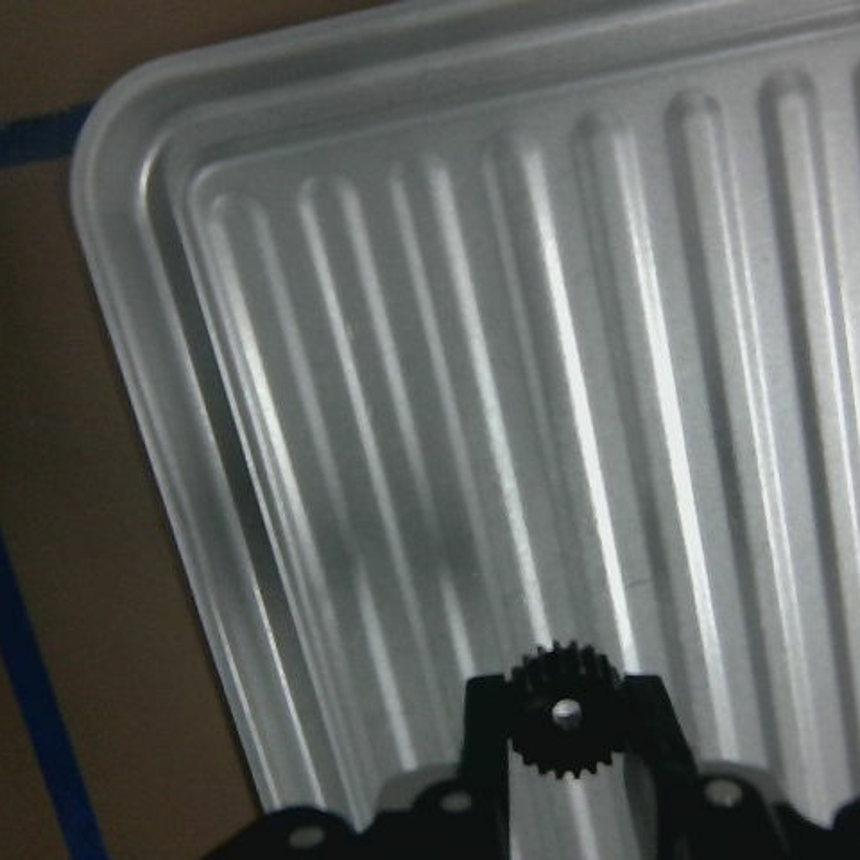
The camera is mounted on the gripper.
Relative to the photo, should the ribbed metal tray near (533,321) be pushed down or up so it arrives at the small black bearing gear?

down

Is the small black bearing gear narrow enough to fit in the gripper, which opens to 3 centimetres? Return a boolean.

true

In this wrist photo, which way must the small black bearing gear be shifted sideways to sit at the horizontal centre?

left

